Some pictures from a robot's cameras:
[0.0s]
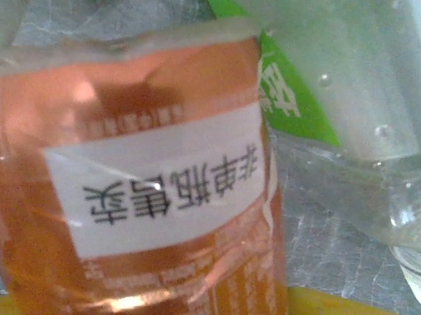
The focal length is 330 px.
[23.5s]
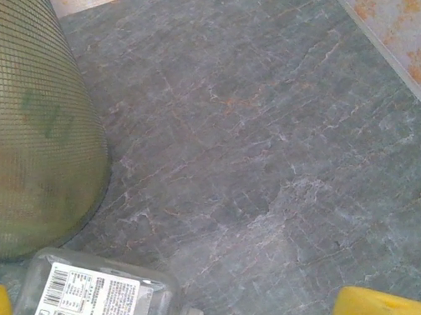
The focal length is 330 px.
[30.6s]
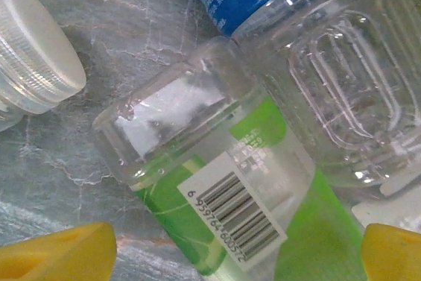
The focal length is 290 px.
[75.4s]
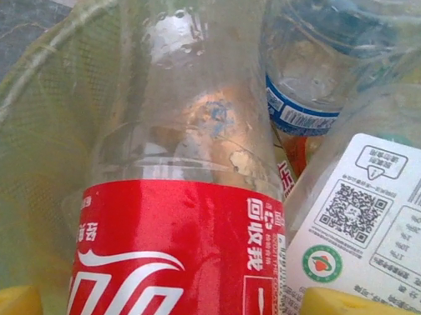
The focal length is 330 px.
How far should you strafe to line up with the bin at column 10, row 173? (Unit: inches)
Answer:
Left by 2.6 inches.
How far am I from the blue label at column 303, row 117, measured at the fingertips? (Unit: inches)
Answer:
~4.5 inches.
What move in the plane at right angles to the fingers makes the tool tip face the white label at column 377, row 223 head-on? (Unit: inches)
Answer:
Right by 2.5 inches; up by 0.6 inches.
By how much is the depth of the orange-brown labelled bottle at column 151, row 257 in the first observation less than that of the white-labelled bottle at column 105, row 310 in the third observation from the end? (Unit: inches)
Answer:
8.6 inches.
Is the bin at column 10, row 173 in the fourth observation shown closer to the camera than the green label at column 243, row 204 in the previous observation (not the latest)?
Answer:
No.
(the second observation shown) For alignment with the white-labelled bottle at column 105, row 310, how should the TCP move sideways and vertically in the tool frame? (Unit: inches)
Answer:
Left by 2.2 inches; down by 5.8 inches.
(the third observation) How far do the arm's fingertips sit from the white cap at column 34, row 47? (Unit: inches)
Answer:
~3.3 inches.
